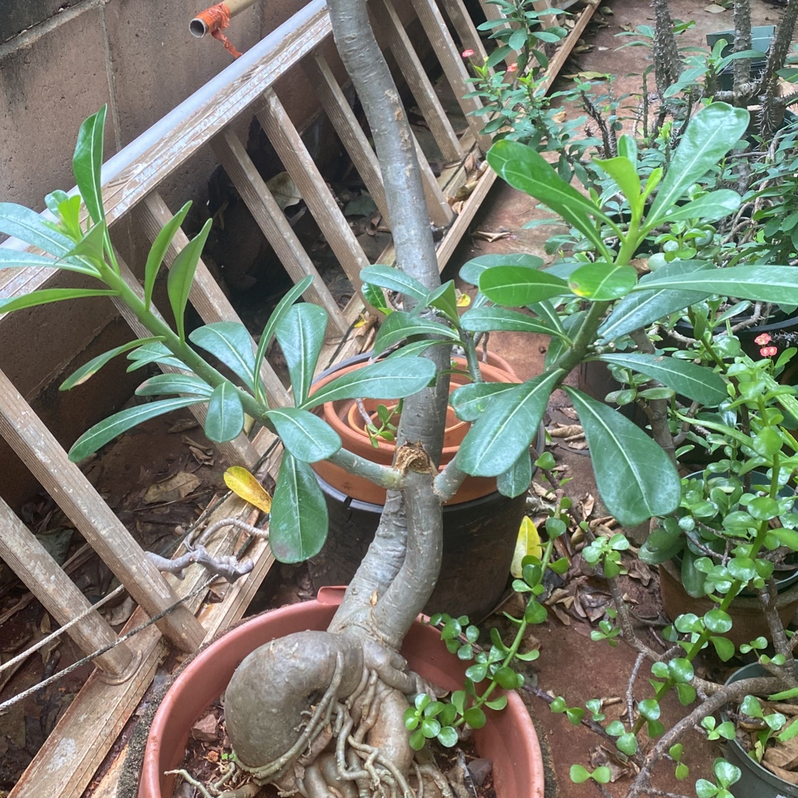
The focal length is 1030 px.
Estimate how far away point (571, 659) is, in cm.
129.2
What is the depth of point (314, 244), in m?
2.001
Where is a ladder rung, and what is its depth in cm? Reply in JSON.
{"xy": [311, 186], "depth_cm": 155.9}
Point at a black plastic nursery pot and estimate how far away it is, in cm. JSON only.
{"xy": [462, 543], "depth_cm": 117.3}
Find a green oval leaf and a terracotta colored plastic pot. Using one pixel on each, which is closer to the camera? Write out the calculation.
Green oval leaf: pixel (626, 464), depth ≈ 83.1 cm
Terracotta colored plastic pot: pixel (386, 449), depth ≈ 114.4 cm
Depths: 83.1 < 114.4
Answer: green oval leaf
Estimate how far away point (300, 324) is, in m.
0.955
